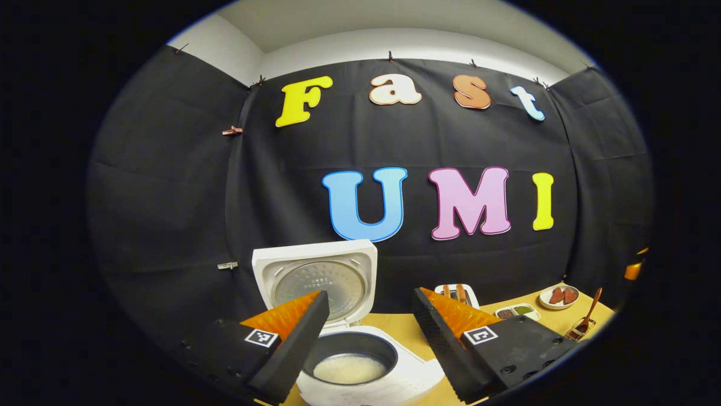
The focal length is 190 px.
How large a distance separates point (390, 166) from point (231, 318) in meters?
1.061

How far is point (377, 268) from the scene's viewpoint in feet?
2.259

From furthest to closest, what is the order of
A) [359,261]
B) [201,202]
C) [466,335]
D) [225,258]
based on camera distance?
[225,258]
[201,202]
[359,261]
[466,335]

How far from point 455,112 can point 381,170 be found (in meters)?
0.452

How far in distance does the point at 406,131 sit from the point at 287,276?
69.5 cm

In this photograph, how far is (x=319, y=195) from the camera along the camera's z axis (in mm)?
744

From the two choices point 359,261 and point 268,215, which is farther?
point 268,215

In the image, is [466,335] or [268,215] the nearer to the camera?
[466,335]

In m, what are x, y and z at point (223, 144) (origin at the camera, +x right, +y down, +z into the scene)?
(-0.692, -0.332, 0.736)

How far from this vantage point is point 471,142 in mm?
648

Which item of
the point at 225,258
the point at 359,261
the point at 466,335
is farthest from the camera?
the point at 225,258

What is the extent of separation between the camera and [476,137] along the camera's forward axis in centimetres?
64.4

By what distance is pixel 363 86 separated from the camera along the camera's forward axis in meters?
0.740

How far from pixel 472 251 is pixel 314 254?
61.6cm

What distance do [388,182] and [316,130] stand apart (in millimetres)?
407

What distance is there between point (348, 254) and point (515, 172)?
77.2 cm

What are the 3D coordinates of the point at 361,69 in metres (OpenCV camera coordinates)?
(-0.003, -0.772, 0.749)

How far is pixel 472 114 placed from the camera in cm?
64.7

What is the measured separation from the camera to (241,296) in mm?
688

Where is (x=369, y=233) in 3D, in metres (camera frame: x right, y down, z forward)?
(0.033, 0.130, 0.703)

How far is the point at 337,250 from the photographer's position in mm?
326

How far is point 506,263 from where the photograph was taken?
591 millimetres

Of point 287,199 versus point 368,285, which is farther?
point 287,199
